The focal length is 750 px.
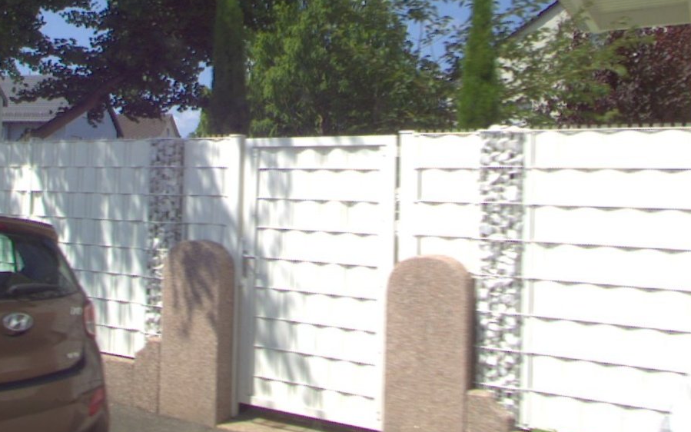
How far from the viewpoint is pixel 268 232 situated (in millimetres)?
5277

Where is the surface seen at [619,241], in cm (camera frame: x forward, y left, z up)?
(429, -144, -12)

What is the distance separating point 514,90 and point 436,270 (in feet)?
8.18

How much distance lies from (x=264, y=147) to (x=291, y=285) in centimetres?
94

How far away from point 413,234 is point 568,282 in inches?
36.6

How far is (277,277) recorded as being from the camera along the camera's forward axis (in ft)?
17.2

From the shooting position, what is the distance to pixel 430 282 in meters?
4.53

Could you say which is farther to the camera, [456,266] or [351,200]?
[351,200]

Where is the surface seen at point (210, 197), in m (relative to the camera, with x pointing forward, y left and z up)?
(5.48, 1.00, 0.12)

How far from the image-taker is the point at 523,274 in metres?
4.47

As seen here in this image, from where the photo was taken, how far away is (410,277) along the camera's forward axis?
15.1 ft

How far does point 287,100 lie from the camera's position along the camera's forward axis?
37.7 m

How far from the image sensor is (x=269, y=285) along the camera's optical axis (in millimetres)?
5282

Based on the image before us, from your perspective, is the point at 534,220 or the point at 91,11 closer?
the point at 534,220

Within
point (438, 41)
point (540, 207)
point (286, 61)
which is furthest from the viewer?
point (286, 61)

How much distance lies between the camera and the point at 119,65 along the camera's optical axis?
8698 millimetres

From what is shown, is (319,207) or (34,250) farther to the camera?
(319,207)

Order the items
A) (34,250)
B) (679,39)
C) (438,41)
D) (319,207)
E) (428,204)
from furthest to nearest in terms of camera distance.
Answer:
(679,39) → (438,41) → (319,207) → (428,204) → (34,250)

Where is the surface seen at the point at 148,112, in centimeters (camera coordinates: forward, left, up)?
(980, 263, 133)

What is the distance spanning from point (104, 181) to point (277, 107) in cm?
2835

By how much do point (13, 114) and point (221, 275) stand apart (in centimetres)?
5286

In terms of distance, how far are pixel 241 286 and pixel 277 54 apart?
3029 centimetres

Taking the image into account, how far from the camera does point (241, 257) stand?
5382 millimetres
